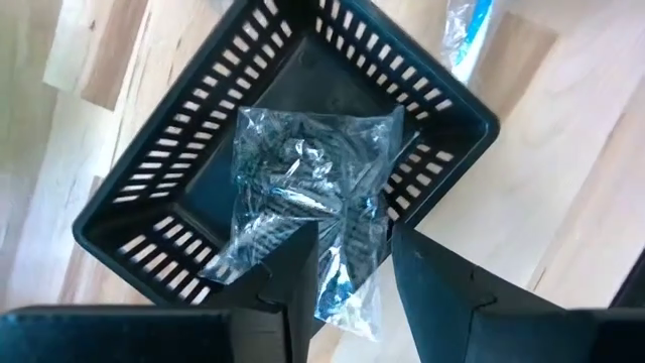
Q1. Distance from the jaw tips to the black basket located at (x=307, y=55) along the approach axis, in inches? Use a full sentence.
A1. The along-axis distance from the fingertips to the black basket located at (x=307, y=55) works out to 4in.

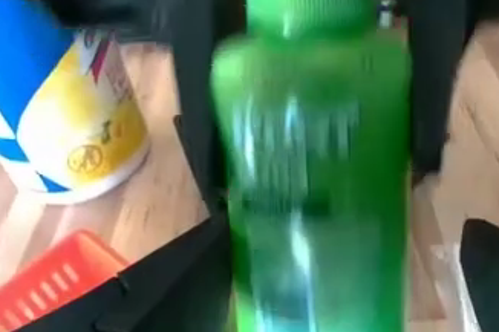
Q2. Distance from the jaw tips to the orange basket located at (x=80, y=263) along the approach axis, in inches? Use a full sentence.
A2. The along-axis distance from the fingertips to the orange basket located at (x=80, y=263) works out to 6in.

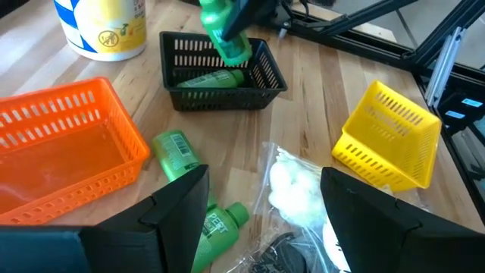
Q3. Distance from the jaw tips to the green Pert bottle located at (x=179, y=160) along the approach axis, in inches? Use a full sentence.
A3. The along-axis distance from the fingertips to the green Pert bottle located at (x=179, y=160) works out to 6in.

